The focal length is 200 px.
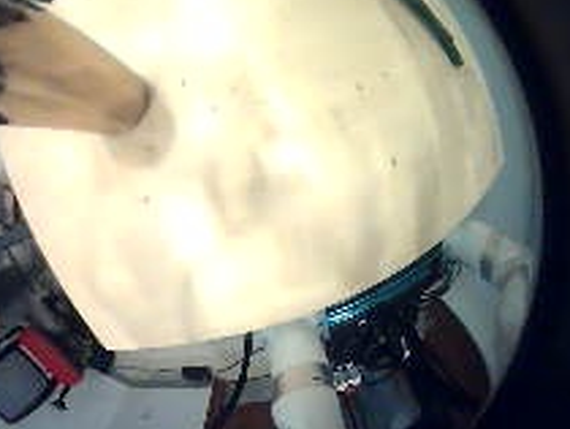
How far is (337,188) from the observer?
1.000 ft

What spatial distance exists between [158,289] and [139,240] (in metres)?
0.09

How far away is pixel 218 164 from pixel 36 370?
68.45 inches

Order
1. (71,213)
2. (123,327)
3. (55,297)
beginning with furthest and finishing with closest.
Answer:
1. (55,297)
2. (123,327)
3. (71,213)

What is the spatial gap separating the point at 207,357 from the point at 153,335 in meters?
1.25

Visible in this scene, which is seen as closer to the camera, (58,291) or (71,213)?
(71,213)

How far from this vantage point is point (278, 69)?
0.805 feet

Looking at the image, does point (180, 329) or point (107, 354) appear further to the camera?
point (107, 354)

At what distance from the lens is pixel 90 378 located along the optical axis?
0.87 metres

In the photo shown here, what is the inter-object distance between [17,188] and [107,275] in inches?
10.97

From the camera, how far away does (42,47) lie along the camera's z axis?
0.03 m

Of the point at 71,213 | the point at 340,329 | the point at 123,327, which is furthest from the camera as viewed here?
the point at 340,329

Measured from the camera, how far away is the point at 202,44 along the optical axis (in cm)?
21.0

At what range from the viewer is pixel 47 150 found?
163 mm

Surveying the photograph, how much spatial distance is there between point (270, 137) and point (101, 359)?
1853mm

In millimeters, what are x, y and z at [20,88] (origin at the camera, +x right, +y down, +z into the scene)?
(-133, -79, 32)

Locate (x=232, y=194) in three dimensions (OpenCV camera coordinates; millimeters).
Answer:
(-68, -27, 269)

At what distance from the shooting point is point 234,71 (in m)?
0.23

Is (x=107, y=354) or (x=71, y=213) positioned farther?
(x=107, y=354)

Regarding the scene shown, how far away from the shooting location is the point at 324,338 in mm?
437

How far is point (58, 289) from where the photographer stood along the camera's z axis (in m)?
0.80

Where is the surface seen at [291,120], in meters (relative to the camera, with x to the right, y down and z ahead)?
(0.016, -0.119, 0.266)

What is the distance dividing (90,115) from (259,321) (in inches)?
15.00
